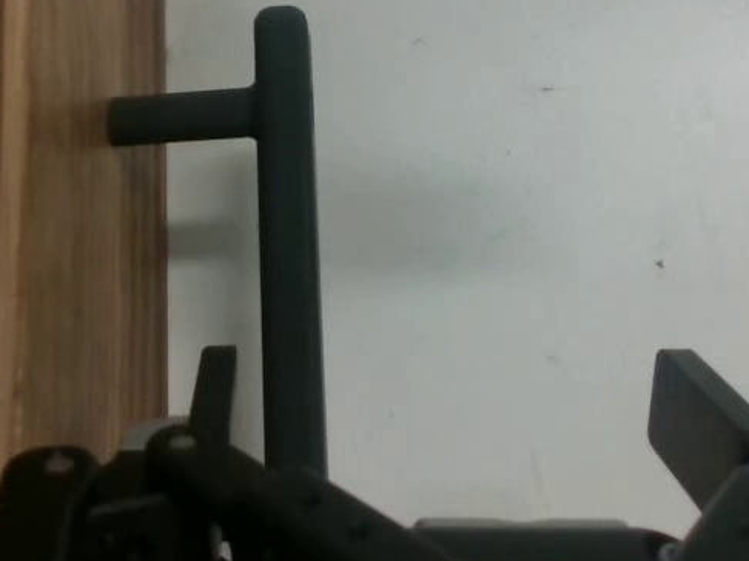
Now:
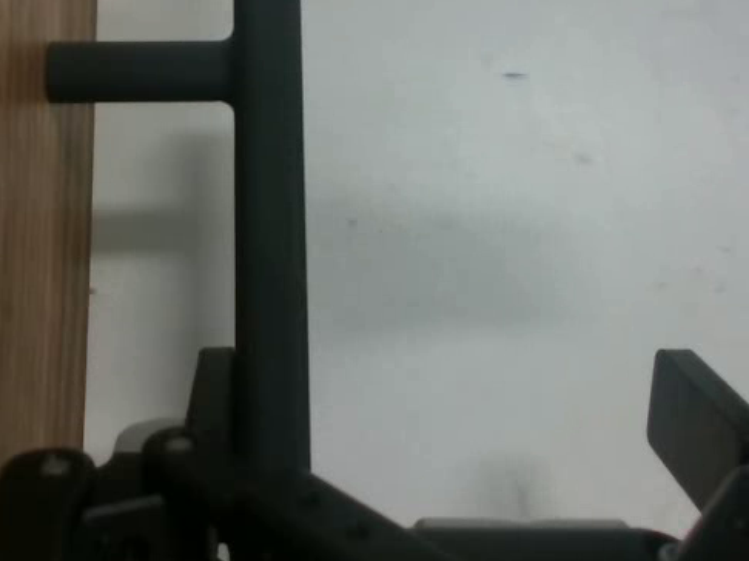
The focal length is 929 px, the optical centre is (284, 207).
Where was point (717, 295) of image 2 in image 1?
out of view
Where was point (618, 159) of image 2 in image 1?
out of view
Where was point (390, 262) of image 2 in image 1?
out of view
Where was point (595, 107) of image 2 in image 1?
out of view
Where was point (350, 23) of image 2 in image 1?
out of view
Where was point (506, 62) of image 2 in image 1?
out of view
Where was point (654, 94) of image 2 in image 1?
out of view
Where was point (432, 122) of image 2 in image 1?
out of view
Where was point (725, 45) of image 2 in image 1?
out of view
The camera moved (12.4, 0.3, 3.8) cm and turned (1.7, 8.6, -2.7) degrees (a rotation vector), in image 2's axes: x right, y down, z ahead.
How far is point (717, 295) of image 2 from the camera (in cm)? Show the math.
In image 1: out of view, so can't triangulate
Estimated depth ~ 25.7 cm
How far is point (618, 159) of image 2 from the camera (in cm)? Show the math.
In image 1: out of view, so can't triangulate
Estimated depth ~ 26.7 cm
